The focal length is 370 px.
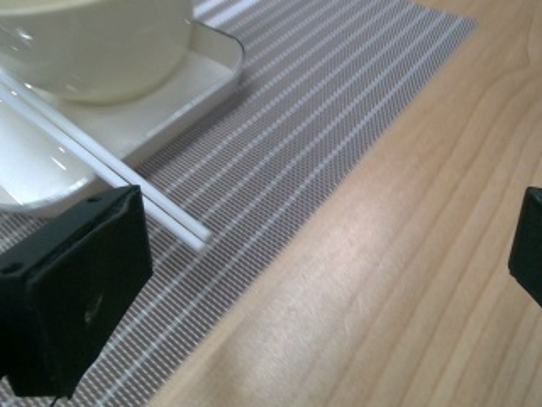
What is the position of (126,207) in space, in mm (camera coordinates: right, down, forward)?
(-31, 1, 83)

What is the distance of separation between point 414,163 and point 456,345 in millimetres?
87

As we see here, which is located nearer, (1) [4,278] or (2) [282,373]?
(1) [4,278]

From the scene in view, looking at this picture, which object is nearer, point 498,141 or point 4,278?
point 4,278

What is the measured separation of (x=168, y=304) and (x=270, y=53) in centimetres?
17.1

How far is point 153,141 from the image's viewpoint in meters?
0.18

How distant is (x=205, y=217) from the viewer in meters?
0.17

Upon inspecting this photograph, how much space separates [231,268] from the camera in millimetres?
154

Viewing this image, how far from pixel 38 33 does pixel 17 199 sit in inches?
3.01

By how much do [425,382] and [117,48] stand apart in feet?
0.63

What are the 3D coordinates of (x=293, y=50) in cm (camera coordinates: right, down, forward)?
(1.6, -10.1, 24.2)

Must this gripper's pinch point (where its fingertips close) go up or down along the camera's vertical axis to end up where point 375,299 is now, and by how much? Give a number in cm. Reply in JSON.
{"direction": "down", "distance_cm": 3.5}

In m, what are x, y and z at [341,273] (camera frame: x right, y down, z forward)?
(0.029, 0.029, 0.147)

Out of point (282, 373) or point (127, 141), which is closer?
point (282, 373)

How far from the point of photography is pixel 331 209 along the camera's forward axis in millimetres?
166

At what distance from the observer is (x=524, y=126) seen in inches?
7.28

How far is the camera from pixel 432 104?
20.1 cm

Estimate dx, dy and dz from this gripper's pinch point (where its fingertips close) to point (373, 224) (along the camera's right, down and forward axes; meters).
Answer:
(0.025, 0.007, 0.049)

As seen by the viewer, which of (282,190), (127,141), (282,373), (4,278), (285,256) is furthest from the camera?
(127,141)

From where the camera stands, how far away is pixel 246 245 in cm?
16.0

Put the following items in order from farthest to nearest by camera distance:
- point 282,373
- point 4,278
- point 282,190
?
point 282,190 > point 282,373 > point 4,278

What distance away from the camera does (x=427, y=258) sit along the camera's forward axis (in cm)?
14.7

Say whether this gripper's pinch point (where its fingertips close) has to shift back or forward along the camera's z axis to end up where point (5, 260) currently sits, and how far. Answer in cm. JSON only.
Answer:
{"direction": "back", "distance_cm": 4.7}

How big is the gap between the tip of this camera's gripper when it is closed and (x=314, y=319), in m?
0.05

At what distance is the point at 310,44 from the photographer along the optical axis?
9.63 inches

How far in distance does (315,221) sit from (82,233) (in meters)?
0.11

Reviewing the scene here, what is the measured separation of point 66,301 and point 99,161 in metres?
0.11
